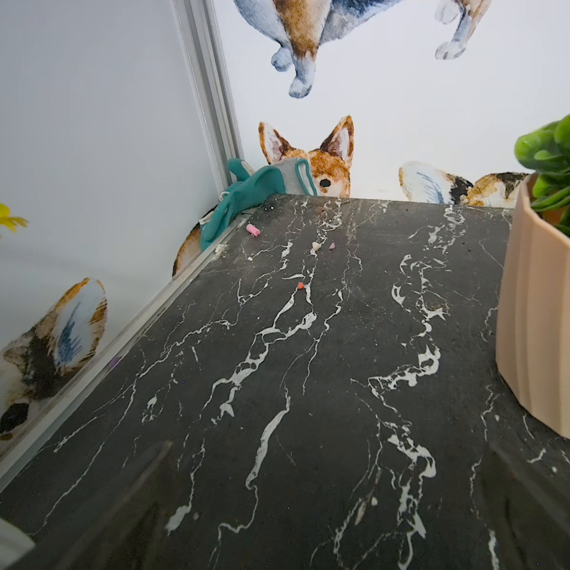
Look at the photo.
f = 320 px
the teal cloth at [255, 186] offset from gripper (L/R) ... left by 11 centimetres
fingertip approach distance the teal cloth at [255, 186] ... 41 centimetres
